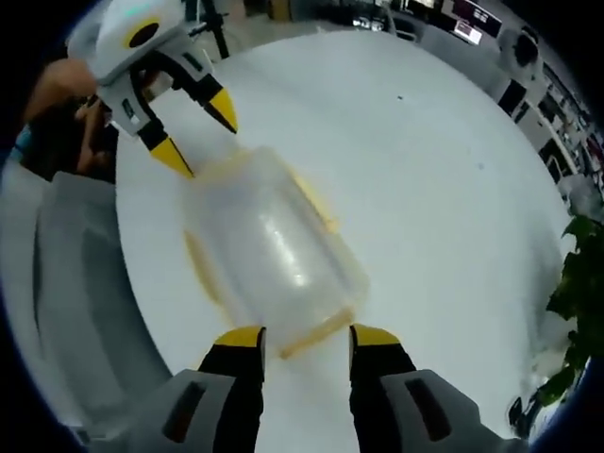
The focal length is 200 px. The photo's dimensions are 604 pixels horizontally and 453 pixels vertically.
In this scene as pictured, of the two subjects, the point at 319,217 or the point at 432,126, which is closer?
the point at 319,217

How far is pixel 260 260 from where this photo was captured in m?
0.217

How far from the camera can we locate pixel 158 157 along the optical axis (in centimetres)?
12.6

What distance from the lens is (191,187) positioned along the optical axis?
25.1cm

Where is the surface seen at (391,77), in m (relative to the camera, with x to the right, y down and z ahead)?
(0.206, -0.374, 0.343)

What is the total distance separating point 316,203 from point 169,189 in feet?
0.744

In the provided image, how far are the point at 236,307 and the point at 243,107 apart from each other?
1.087ft

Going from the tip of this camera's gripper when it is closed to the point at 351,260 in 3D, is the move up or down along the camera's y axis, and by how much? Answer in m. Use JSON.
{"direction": "up", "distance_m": 0.025}

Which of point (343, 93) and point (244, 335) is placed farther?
point (343, 93)

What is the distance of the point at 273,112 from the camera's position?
11.51 inches

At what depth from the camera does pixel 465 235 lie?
219mm

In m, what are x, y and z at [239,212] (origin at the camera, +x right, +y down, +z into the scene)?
(-0.082, -0.024, 0.235)

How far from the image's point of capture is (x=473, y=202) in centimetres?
23.5

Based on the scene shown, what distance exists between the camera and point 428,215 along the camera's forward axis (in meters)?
0.229

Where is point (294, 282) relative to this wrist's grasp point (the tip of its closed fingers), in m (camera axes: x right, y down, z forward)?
(-0.023, -0.001, 0.081)

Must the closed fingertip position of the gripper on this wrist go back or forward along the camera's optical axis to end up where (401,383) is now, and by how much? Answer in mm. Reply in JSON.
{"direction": "back", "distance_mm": 81}

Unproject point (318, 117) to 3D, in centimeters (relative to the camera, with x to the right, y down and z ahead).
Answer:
(2.1, -18.6, 28.6)

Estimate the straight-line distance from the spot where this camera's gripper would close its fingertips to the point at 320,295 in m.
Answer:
0.077

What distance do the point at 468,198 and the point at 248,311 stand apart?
1.158 feet

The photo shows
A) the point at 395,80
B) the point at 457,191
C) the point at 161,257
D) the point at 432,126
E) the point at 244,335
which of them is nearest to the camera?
the point at 244,335

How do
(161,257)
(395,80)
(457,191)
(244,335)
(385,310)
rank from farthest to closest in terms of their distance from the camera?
1. (395,80)
2. (457,191)
3. (161,257)
4. (385,310)
5. (244,335)

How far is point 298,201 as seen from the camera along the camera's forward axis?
0.238 m

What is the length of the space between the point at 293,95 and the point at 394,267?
33.4cm

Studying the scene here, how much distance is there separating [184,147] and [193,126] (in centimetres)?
5.4

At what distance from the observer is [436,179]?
247mm

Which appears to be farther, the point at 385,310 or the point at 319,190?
the point at 319,190

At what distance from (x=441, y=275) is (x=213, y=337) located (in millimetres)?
284
